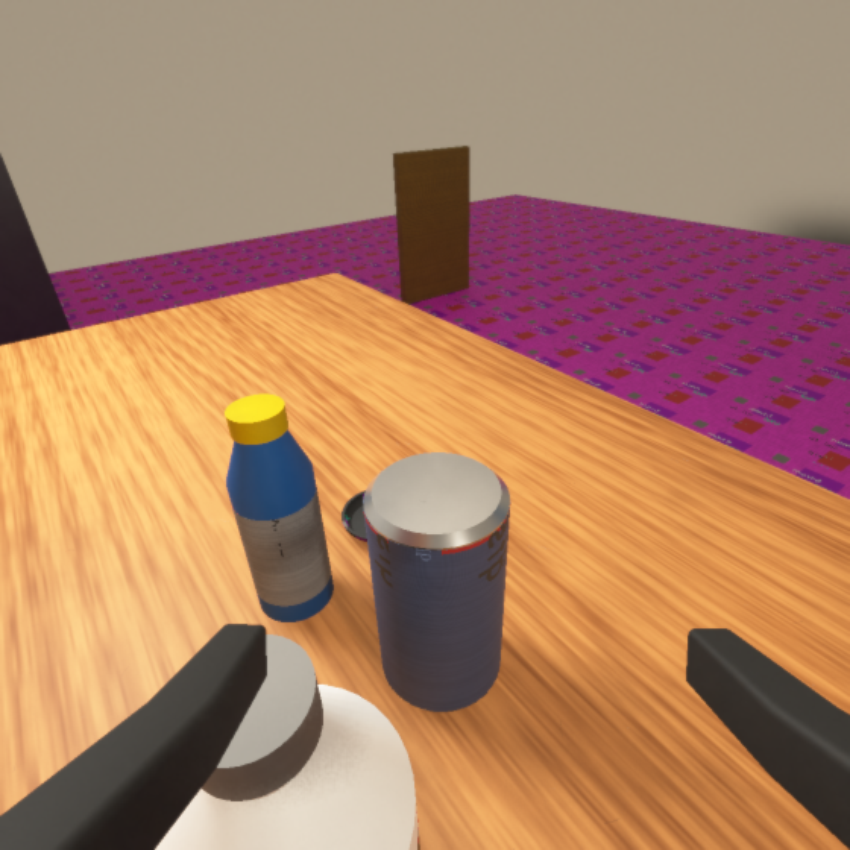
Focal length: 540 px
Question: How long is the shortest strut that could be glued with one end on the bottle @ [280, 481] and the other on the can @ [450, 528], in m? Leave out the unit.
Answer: 0.05

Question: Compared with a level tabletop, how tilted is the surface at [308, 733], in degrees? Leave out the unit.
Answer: 89

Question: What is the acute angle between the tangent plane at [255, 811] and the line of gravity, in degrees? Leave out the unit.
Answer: 33

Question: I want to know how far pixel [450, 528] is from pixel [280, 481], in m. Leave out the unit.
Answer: 0.11

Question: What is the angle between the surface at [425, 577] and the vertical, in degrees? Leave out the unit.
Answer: 0

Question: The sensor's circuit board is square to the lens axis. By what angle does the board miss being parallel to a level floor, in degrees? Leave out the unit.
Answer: 59

